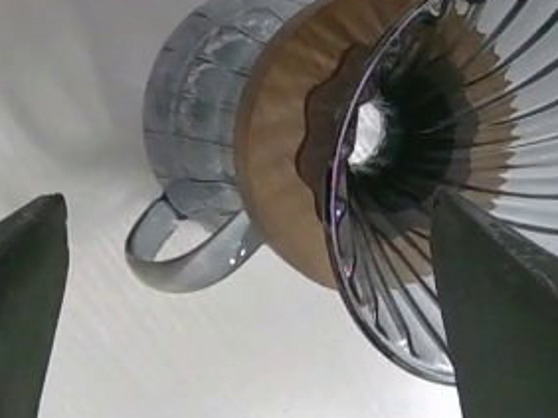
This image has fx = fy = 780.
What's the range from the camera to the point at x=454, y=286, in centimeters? Somewhere near 14 cm.
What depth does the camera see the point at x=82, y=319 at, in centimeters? That's 33 cm.
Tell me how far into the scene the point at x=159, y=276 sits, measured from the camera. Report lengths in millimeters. Around 266 mm.
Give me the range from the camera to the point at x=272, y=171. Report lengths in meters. Maybe 0.23 m.
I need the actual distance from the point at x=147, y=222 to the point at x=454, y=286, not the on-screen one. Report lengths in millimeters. Around 189 mm.
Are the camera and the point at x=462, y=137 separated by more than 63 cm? nope
